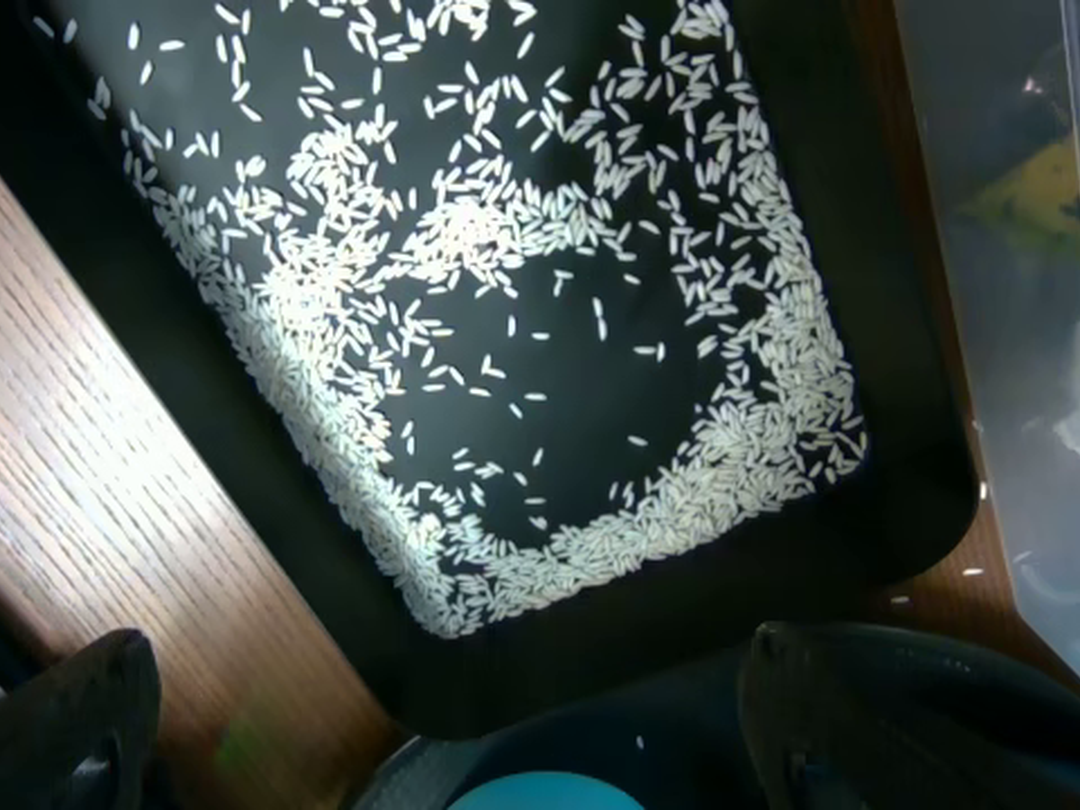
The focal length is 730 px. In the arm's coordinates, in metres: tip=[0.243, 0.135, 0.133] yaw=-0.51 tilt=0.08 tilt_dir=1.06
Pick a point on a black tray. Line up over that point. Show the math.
Black tray: at (64, 136)
Spot straight below the gripper: (451, 350)
Error right in the image ≈ -0.104 m
Error up in the image ≈ 0.061 m
Image right, in the arm's axes = (cos(yaw), sin(yaw)) = (cos(-0.51), sin(-0.51)) = (0.873, -0.488)
Image up, in the arm's axes = (-sin(yaw), cos(yaw)) = (0.488, 0.873)
Move = error right · image right + error up · image up = -0.104 · (0.873, -0.488) + 0.061 · (0.488, 0.873) = (-0.061, 0.104) m
New position = tip + move = (0.243, 0.135) + (-0.061, 0.104) = (0.182, 0.239) m
Distance to move = √((-0.061)² + 0.104²) = 0.121 m
Lined up before the move (within 0.02 m)? 0.121 ≥ 0.02, so no
